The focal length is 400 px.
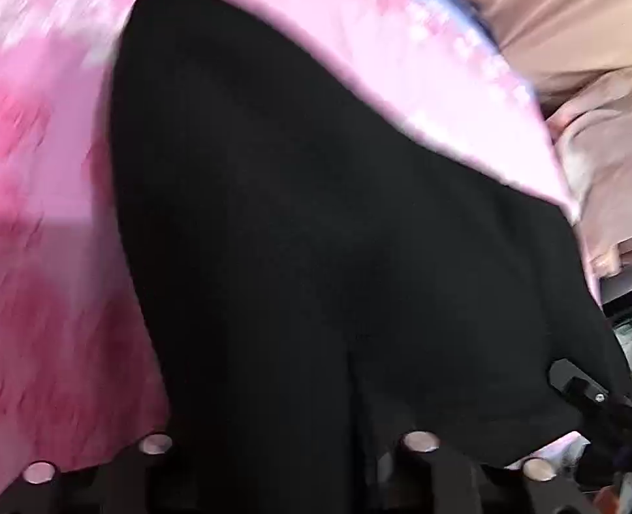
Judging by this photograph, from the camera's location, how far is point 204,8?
0.591ft

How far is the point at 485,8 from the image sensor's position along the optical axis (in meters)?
0.550

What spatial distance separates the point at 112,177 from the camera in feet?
0.447

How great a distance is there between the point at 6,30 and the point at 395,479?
228 mm

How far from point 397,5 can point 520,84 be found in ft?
1.198

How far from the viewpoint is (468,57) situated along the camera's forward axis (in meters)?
0.509

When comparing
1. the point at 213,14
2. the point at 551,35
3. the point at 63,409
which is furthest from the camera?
the point at 551,35

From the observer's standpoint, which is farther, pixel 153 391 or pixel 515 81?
pixel 515 81

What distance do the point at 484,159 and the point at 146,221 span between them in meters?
0.356

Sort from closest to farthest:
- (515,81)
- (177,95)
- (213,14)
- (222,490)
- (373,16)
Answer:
(222,490) → (177,95) → (213,14) → (373,16) → (515,81)

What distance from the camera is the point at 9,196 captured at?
111 mm

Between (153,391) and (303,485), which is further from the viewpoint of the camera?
(153,391)

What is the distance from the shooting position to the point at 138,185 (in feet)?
0.404

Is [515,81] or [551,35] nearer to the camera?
[551,35]

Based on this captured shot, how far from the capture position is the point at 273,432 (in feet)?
0.270

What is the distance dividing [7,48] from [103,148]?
0.076 metres

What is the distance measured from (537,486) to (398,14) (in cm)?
48.2

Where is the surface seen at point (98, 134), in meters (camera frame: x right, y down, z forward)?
(-0.088, -0.051, 0.141)

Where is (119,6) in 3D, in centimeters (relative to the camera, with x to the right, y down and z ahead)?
(-10.5, -13.9, 17.0)

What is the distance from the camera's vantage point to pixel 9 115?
118 mm

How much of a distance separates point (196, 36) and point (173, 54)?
0.016m

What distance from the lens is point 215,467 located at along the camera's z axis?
7.6 cm

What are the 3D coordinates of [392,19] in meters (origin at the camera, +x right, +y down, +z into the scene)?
(0.089, -0.264, 0.388)
